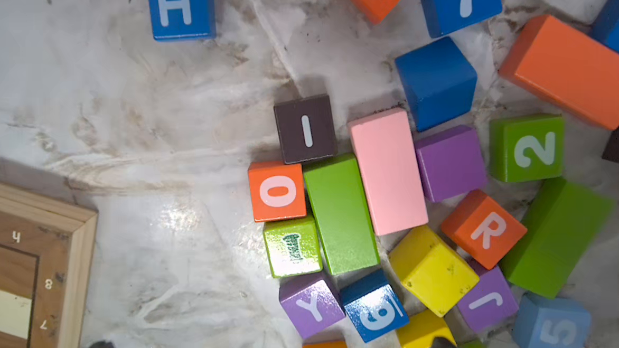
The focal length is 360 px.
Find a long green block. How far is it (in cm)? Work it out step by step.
Location: (334, 185)
Edges: (328, 161), (353, 270)
Apparent size = sqrt((353 - 328)^2 + (270 - 161)^2) = 112 px
Actual size ≈ 6.0 cm
Depth = focal length * actual size / apparent size = 360 * 6.0 / 112 = 19.3 cm
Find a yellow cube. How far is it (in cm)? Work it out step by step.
Location: (432, 270)
Edges: (410, 291), (451, 249)
Apparent size = sqrt((451 - 410)^2 + (291 - 249)^2) = 59 px
Actual size ≈ 2.9 cm
Depth = focal length * actual size / apparent size = 360 * 2.9 / 59 = 17.7 cm
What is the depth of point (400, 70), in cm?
18.3
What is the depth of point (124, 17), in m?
0.190
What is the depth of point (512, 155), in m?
0.181
